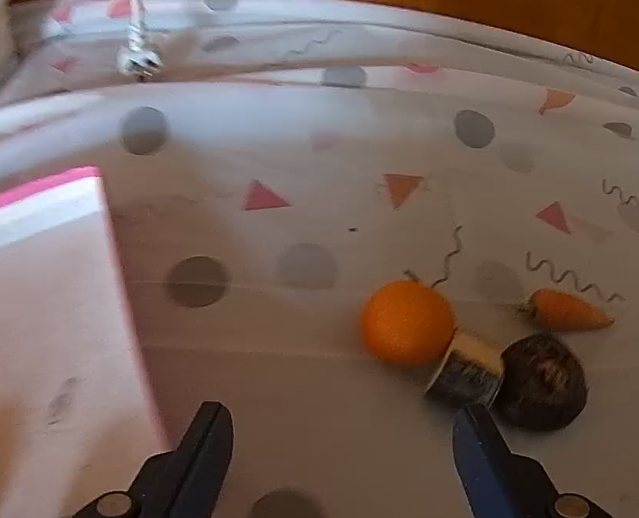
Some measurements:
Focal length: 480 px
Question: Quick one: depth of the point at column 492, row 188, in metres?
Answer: 0.293

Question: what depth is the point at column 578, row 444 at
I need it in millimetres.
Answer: 189

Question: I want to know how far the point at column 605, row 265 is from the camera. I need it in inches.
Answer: 10.4

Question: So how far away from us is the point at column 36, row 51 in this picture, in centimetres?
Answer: 36.7

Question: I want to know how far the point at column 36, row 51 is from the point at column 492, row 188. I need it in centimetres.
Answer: 41.8

